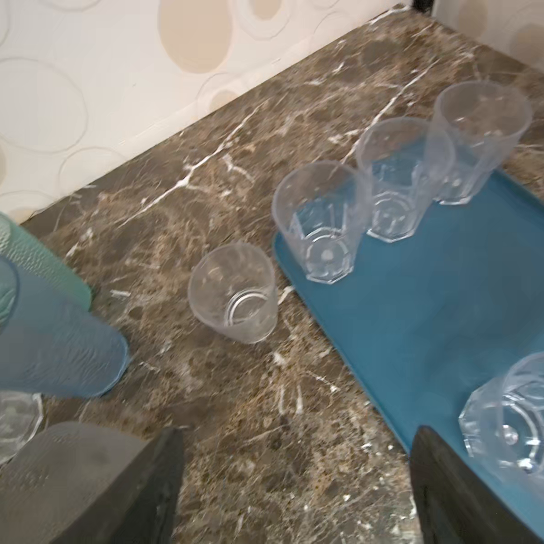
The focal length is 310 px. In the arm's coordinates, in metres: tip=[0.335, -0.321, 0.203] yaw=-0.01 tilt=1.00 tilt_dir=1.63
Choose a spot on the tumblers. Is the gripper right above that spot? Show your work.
Tumblers: pixel (323, 226)
Going straight down, the gripper lands at: (321, 453)
Error right in the picture: about 0.013 m
Error up in the picture: about 0.209 m
Picture right, in the arm's axes = (cos(yaw), sin(yaw)) = (cos(-0.01), sin(-0.01)) = (1.000, -0.010)
Picture up, in the arm's axes = (-sin(yaw), cos(yaw)) = (0.010, 1.000)
Move = error right * picture right + error up * picture up = 0.013 * (1.000, -0.010) + 0.209 * (0.010, 1.000) = (0.015, 0.209) m
New position = tip + move = (0.335, -0.321) + (0.015, 0.209) = (0.350, -0.112) m
Length of the move = sqrt(0.015^2 + 0.209^2) = 0.210 m
Lined up (within 0.02 m)? 0.210 >= 0.02, so no
